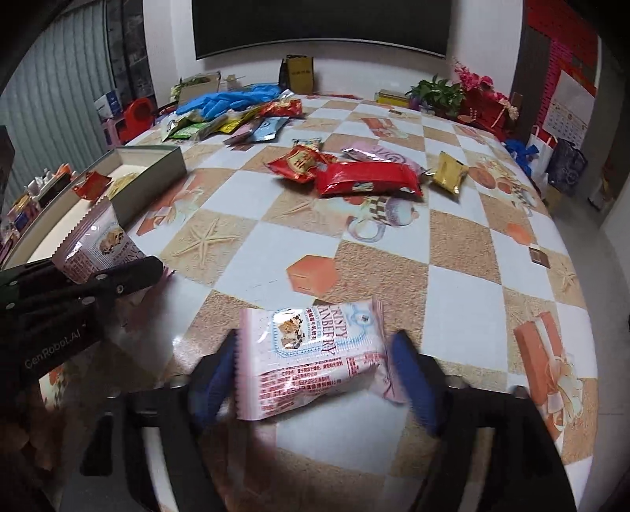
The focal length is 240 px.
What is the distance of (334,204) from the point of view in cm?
18.7

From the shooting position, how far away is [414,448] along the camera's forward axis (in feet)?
0.28

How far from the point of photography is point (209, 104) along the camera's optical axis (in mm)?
333

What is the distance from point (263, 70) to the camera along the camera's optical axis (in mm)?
1299

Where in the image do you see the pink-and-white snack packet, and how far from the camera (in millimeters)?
(315, 355), 98 millimeters

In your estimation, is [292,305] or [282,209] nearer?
[292,305]

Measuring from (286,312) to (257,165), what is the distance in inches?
7.12

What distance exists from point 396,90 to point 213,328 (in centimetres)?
163.9

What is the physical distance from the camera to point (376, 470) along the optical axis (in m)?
0.08

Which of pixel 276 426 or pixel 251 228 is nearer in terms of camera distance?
pixel 276 426

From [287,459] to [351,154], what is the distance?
0.25m

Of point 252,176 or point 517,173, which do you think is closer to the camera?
point 252,176

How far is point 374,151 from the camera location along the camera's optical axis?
22.1 centimetres

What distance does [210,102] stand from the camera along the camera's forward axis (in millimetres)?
336

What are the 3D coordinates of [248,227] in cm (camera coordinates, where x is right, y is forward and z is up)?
(-5.1, 17.2, 3.1)

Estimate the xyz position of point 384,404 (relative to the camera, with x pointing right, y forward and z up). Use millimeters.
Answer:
(31, 99, -64)

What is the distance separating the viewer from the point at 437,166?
23.9 centimetres

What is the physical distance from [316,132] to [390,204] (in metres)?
0.17
